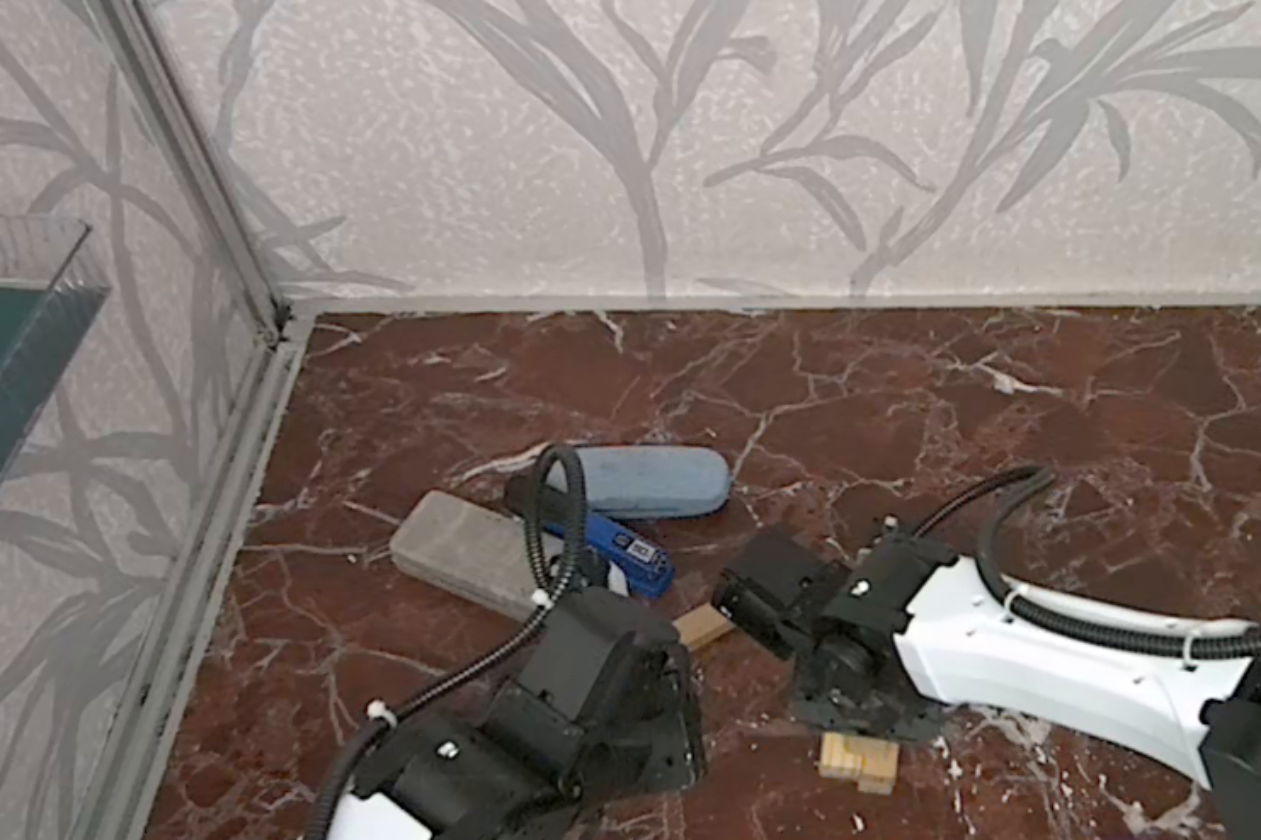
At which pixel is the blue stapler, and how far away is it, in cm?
(545, 505), 103.9 cm
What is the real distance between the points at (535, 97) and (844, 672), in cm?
65.4
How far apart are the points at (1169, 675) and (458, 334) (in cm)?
86.8
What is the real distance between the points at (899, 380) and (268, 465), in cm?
57.9
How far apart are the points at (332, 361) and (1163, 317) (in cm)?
81.4
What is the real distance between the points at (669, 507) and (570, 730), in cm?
46.5
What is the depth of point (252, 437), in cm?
117.0
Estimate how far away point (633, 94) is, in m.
1.103
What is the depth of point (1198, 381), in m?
1.190
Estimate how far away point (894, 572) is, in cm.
67.7
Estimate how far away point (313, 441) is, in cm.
114.1
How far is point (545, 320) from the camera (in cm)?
123.8
